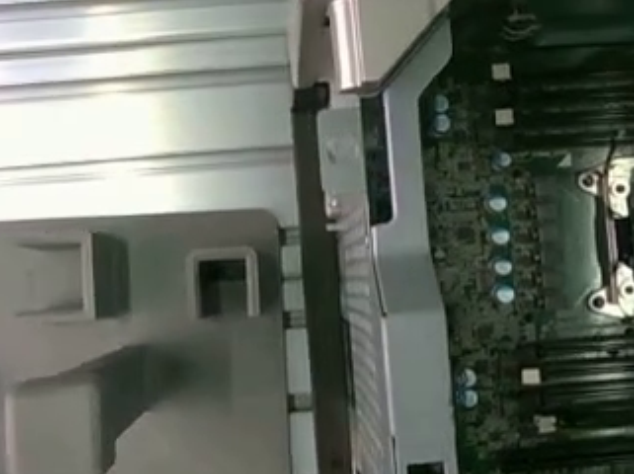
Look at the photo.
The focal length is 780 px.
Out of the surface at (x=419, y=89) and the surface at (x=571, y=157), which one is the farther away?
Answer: surface at (x=571, y=157)
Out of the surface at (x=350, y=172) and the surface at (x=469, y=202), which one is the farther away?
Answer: surface at (x=469, y=202)
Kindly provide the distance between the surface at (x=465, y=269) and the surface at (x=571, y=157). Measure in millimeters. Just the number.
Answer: 73
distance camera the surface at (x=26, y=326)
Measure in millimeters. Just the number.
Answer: 362
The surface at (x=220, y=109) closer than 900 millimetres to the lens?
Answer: Yep.
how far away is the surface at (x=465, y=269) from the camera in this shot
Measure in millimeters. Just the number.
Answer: 360
